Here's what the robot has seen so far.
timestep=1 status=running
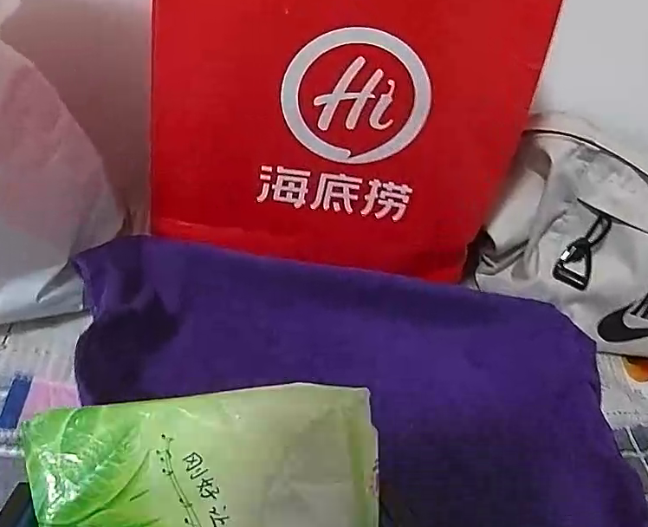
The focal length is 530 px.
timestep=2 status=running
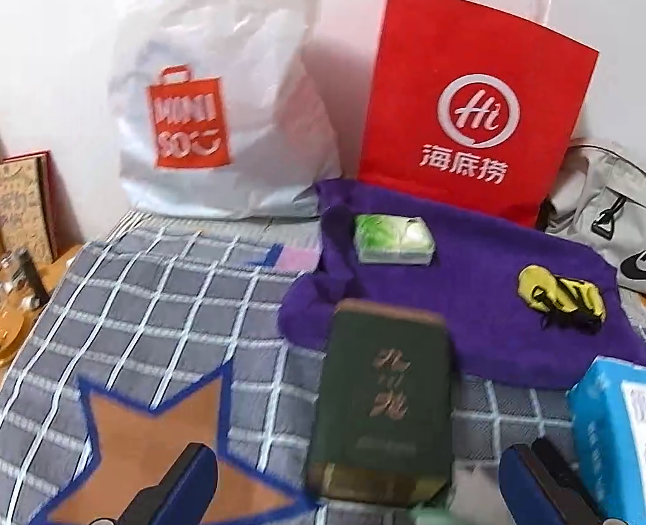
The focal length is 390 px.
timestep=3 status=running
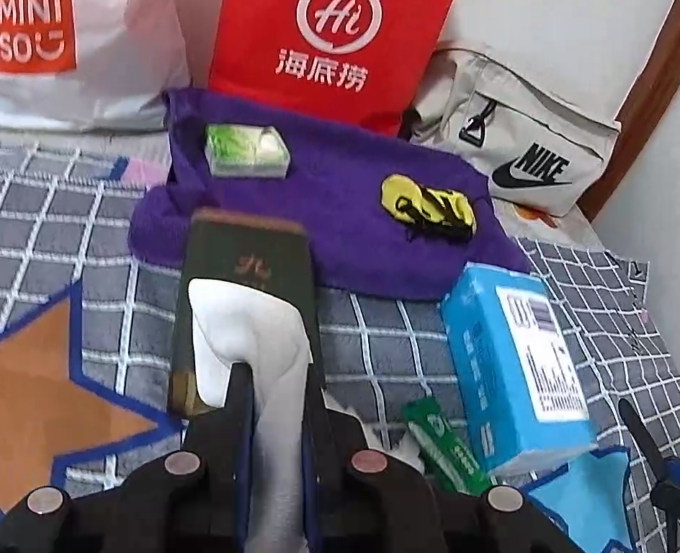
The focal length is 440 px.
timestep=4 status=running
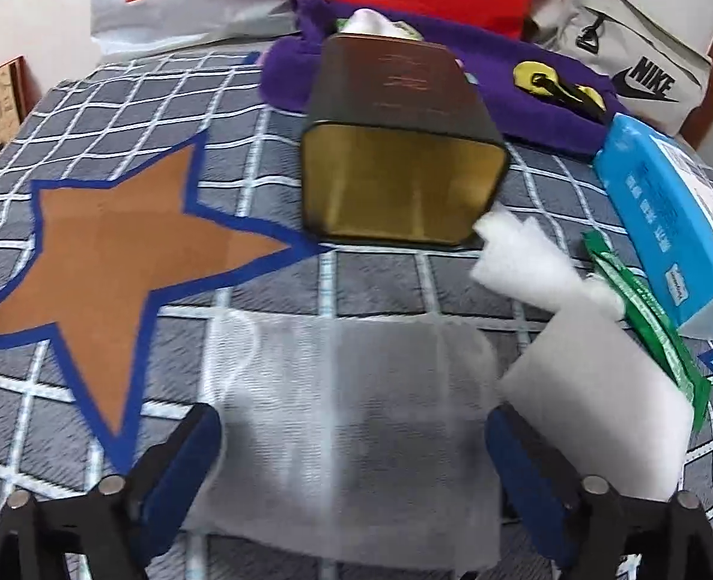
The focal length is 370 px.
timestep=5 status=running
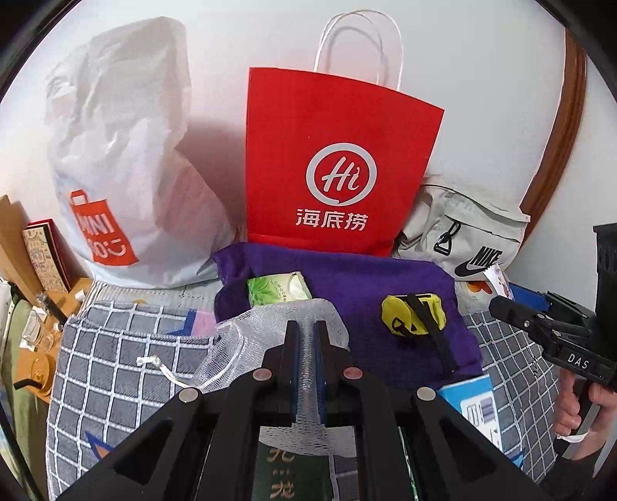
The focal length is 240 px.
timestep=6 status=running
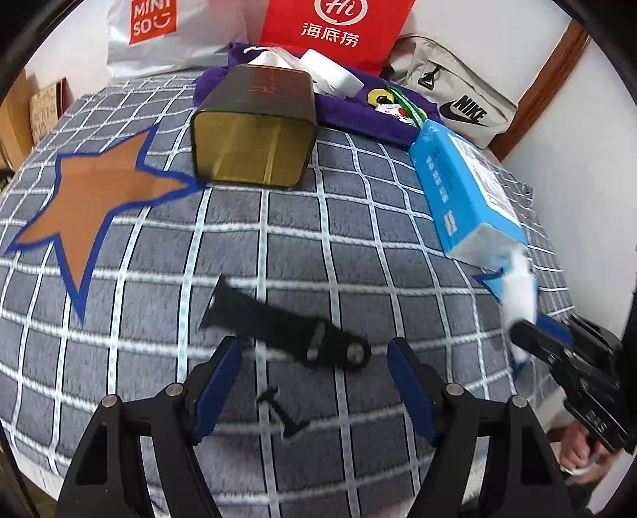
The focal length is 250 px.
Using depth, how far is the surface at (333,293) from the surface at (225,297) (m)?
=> 0.064
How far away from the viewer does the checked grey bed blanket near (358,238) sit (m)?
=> 0.173
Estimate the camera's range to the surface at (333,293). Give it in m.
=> 0.147
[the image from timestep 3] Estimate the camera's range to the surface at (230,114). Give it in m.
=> 0.426
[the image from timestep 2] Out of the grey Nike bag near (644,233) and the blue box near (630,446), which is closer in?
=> blue box
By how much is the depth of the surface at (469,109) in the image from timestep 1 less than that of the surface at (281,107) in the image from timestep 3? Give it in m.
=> 0.146
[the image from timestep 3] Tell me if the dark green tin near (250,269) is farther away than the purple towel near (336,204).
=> no
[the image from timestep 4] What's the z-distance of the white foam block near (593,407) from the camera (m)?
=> 0.097
